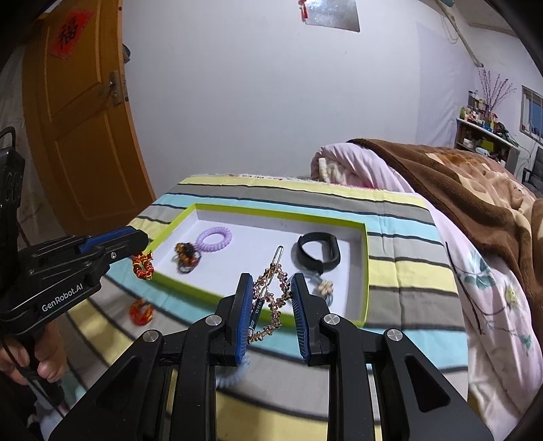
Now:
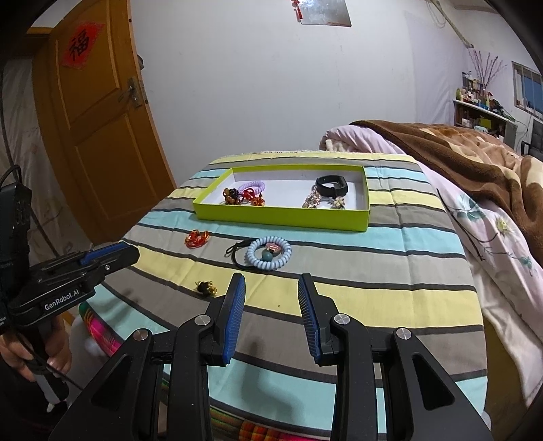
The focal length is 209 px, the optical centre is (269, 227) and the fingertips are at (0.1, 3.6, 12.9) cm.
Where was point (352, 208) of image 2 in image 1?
[342, 292]
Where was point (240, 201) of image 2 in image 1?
[196, 260]
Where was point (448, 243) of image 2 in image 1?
[455, 351]
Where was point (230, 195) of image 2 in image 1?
[183, 252]
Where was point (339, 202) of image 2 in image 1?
[326, 288]
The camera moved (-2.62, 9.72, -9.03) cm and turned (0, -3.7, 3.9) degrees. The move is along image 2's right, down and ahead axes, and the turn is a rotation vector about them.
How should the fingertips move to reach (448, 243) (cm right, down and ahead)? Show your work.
Same point in image 1: (455, 351)
Lens distortion: too large to triangulate
Depth ≈ 20.3 cm
Right of the camera ≈ 24.0 cm
Down from the camera ≈ 2.1 cm
Offset = (right, down, depth) - fingertips = (24.0, 2.1, 20.3) - (0.1, 3.6, 12.9) = (23.9, -1.5, 7.4) cm
Between the fingers? no
